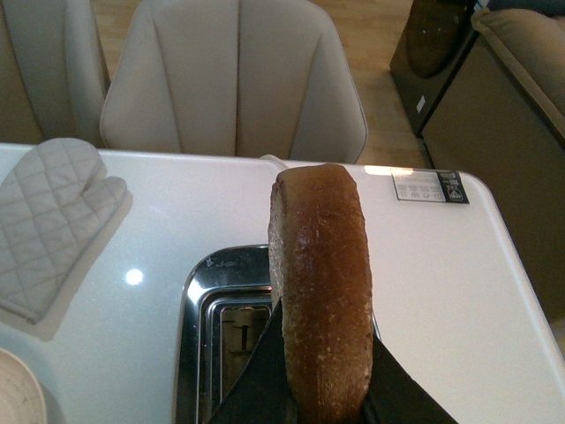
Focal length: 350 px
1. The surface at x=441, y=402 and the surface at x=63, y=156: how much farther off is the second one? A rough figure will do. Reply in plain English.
by 96 millimeters
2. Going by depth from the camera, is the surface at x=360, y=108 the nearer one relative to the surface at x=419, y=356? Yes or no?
No.
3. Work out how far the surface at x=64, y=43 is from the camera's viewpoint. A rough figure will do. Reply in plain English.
634 millimeters.
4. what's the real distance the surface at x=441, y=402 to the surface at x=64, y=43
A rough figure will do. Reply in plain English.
The distance is about 831 millimeters.
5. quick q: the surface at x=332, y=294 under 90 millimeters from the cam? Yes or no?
Yes.
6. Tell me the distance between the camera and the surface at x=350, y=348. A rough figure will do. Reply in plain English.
Somewhere near 63 millimeters.
